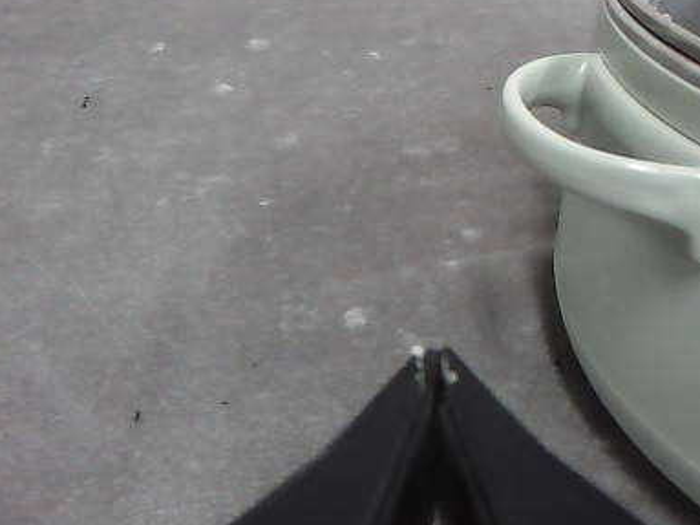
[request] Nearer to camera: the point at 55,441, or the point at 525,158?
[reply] The point at 525,158
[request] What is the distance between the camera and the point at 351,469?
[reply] About 9.4 centimeters
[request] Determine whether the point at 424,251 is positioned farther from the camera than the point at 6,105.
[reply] No
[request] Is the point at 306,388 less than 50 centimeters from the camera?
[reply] Yes
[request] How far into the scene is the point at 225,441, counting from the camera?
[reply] About 28.6 centimeters
